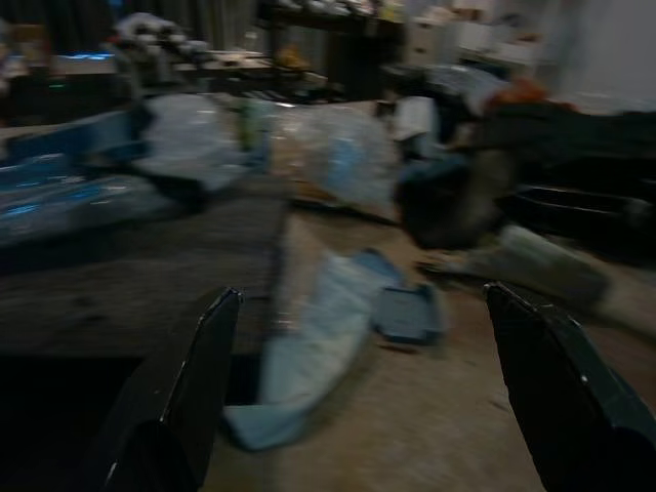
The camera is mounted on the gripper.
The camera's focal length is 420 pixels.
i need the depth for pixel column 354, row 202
approx. 35.1 cm
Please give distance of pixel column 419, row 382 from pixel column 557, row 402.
approx. 13.3 cm
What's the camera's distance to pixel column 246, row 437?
approx. 17.2 cm
